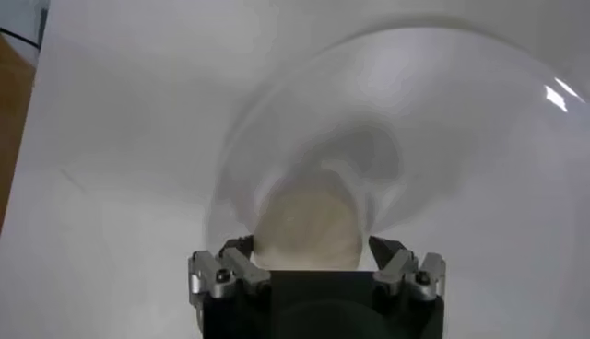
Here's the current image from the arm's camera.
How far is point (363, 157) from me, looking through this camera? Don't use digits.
Twenty-four centimetres.
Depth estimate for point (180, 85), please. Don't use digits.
Twenty-four centimetres.
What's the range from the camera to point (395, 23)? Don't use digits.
Twenty-four centimetres.
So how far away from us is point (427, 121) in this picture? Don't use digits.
Twenty-three centimetres.
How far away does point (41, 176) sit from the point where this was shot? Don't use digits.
Twenty-five centimetres.
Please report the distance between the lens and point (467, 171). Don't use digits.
Twenty-four centimetres.
